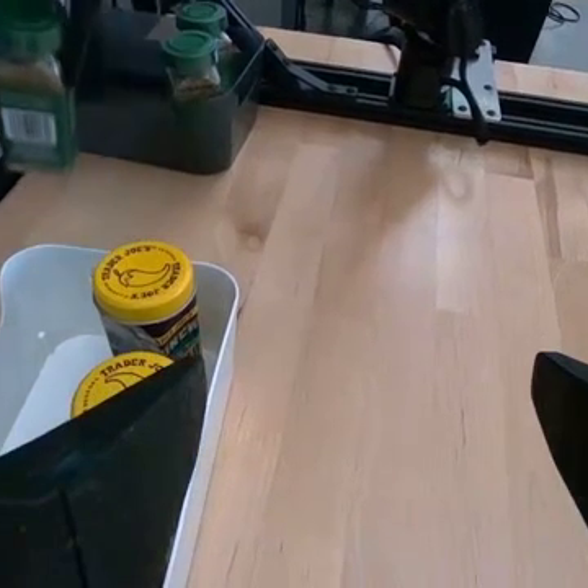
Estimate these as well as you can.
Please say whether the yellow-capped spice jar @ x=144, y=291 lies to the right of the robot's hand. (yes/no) No
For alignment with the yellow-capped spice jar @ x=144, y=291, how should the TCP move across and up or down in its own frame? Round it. Left: 9cm / down: 3cm
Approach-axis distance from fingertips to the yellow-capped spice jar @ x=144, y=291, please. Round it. About 14cm
